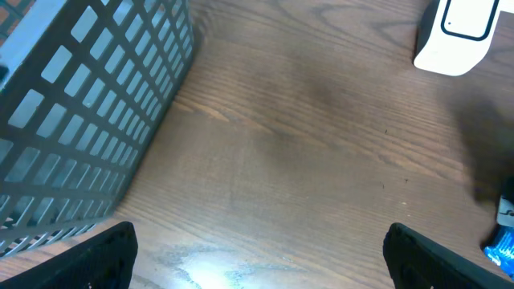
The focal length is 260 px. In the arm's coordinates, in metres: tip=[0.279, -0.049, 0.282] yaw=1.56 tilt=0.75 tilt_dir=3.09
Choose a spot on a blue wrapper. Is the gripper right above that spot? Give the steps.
Blue wrapper: pixel (499, 252)
Where the gripper would land: (250, 226)
Gap right in the image ≈ 0.342 m
Gap up in the image ≈ -0.032 m
Image right, in the arm's axes = (cos(yaw), sin(yaw)) = (cos(1.56), sin(1.56)) = (0.011, 1.000)
Image up, in the arm's axes = (-sin(yaw), cos(yaw)) = (-1.000, 0.011)
Move = gap right × image right + gap up × image up = 0.342 × (0.011, 1.000) + (-0.032) × (-1.000, 0.011) = (0.036, 0.342) m
New position = tip + move = (0.279, -0.049) + (0.036, 0.342) = (0.315, 0.293) m
Distance to move = √(0.036² + 0.342²) = 0.344 m
Lined up (within 0.02 m)? 0.344 ≥ 0.02, so no
